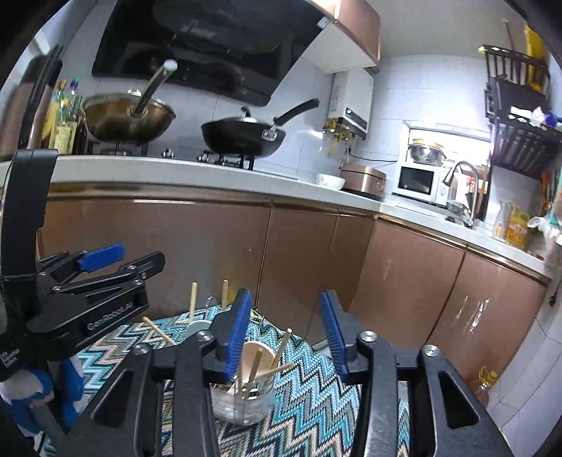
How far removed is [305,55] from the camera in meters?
0.978

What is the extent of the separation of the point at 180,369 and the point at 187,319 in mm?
435

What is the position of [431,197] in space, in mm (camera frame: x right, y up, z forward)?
(924, 264, 1133)

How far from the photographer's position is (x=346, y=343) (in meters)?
0.079

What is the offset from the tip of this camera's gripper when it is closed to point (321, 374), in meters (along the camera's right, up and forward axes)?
(0.067, -0.225, 0.229)

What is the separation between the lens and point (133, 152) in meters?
0.514

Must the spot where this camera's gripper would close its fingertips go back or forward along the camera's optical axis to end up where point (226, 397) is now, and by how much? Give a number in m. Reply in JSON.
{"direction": "forward", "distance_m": 0.075}

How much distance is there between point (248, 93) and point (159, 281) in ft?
3.016

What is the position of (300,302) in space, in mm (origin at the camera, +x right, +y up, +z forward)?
(51, -229, 759)

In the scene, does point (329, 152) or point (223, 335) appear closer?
point (223, 335)

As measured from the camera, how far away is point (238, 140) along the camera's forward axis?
641 millimetres

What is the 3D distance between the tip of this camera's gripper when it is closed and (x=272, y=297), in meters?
0.546

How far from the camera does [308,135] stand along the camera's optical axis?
1265mm

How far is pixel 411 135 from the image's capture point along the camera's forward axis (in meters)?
1.292

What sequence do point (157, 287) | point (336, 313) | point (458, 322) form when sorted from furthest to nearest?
point (458, 322) > point (157, 287) > point (336, 313)

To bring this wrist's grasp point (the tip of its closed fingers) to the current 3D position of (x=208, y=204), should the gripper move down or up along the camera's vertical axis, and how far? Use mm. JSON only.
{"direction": "up", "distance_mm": 110}

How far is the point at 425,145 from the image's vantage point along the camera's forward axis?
112.8 cm

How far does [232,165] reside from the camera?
0.715m

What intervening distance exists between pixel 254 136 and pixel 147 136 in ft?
1.116

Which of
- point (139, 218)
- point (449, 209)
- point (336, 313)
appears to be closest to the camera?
point (336, 313)

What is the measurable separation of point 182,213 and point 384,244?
0.836 meters

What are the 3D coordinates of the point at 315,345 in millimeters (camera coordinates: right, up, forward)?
(143, -516, 964)

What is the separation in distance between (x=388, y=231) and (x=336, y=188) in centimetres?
47.1

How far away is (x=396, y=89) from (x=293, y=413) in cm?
196.9

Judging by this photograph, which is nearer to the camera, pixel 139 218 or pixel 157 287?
pixel 139 218

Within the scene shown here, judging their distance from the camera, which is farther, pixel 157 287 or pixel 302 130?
pixel 302 130

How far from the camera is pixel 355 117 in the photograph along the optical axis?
1.261m
